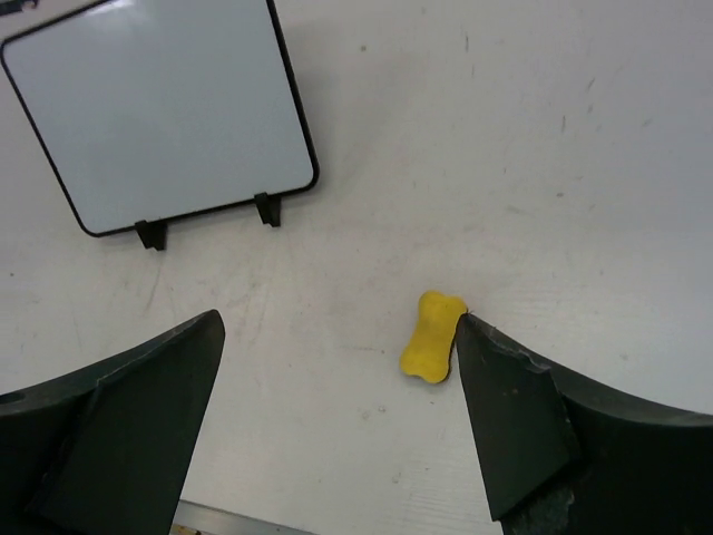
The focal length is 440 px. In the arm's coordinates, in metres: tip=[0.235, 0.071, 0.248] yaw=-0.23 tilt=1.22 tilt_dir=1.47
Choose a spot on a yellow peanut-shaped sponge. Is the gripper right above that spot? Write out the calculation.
Yellow peanut-shaped sponge: at (427, 353)
Spot straight below the gripper: (438, 375)
Gap right in the picture ≈ -0.008 m
Gap up in the picture ≈ 0.017 m
Picture right, in the arm's axes = (cos(yaw), sin(yaw)) = (cos(-0.23), sin(-0.23)) = (0.974, -0.228)
Picture up, in the arm's axes = (-sin(yaw), cos(yaw)) = (0.228, 0.974)
Move = gap right × picture right + gap up × picture up = -0.008 × (0.974, -0.228) + 0.017 × (0.228, 0.974) = (-0.004, 0.018) m
Goal = tip + move = (0.235, 0.071) + (-0.004, 0.018) = (0.231, 0.089) m
Distance to move = √((-0.004)² + 0.018²) = 0.018 m
Lined up (within 0.02 m)? 0.018 < 0.02, so yes
